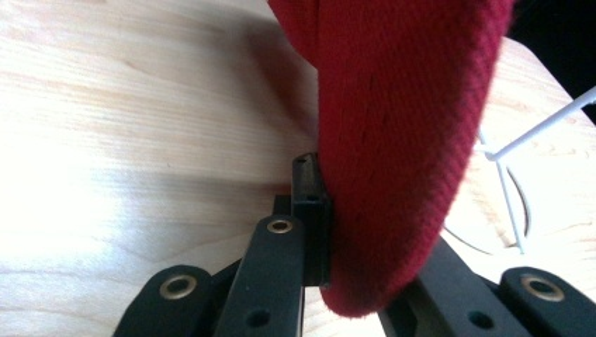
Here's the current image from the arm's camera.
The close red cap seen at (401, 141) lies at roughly 5.6 centimetres from the camera.
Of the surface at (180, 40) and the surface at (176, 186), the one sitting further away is the surface at (180, 40).
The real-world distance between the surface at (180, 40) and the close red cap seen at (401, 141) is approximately 17.8 centimetres.
